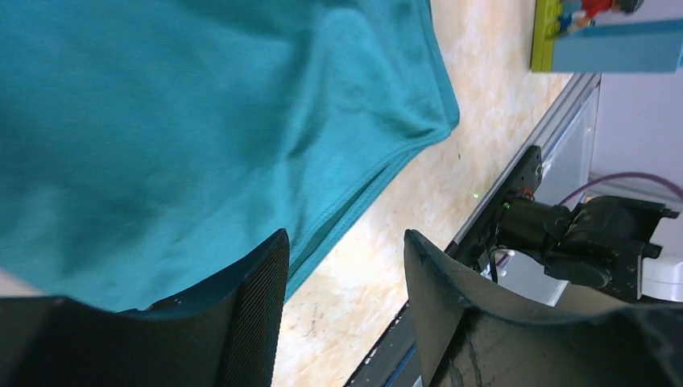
- Depth reading at the spot at pixel (544, 296) (cm)? Roughly is fine.
- Around 73cm
- Let me know the depth of the spot at pixel (292, 19). (Unit: cm) Roughly is fine.
- Around 17cm
- How much is the distance from the spot at pixel (292, 19) to the spot at pixel (264, 171) (cm)? Roughly is fine.
- Around 8cm
- Could you check which is nearer to the camera, the spot at pixel (264, 171) or the spot at pixel (383, 88)?
- The spot at pixel (264, 171)
- Which is the more distant of the spot at pixel (202, 364) and the spot at pixel (519, 21)?
- The spot at pixel (519, 21)
- Please determine how far apart the spot at pixel (281, 189) and the spot at pixel (519, 21) are. (Unit: cm) Roughly is fine.
- Around 29cm
- What distance is the spot at pixel (281, 189) from the camera at (cm)? Roughly is fine.
- Around 20cm
